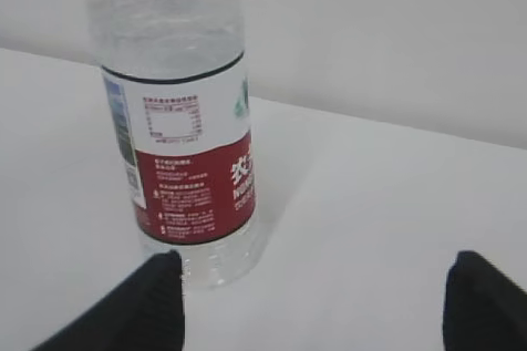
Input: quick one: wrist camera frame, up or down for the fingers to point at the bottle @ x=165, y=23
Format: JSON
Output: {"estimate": "up"}
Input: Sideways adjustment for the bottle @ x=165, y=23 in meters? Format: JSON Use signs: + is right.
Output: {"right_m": -0.054}
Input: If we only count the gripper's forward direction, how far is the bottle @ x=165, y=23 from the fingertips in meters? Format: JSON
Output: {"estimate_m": 0.113}
